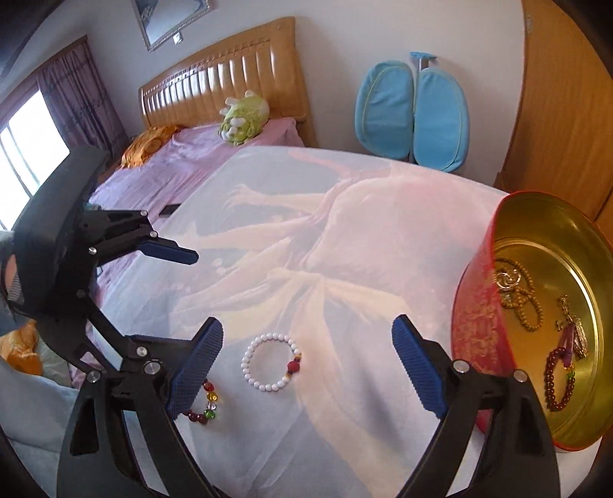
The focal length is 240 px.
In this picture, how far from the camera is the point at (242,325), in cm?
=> 22.7 centimeters
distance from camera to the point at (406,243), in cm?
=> 25.2 centimeters
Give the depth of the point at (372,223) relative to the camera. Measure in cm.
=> 27.9 centimeters
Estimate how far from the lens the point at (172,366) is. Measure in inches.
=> 2.9 inches
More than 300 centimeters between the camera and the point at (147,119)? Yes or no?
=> no
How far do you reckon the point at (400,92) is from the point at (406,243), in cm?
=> 69.9 centimeters
